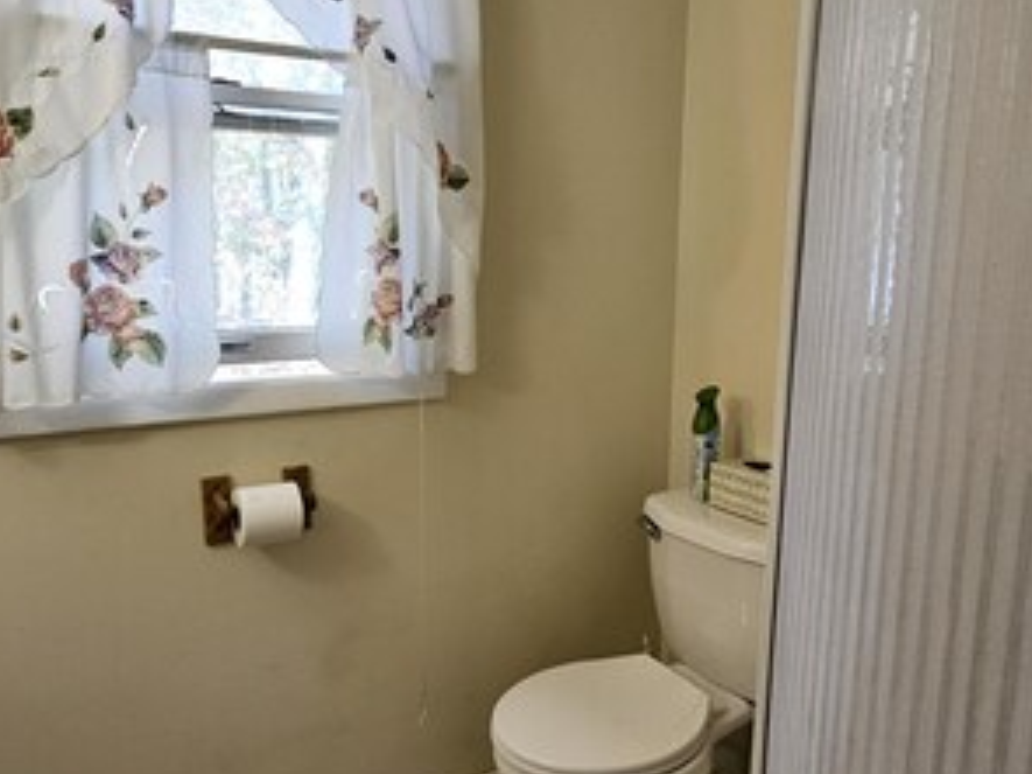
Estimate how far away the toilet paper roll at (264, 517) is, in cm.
150.7
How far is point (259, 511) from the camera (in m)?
1.532
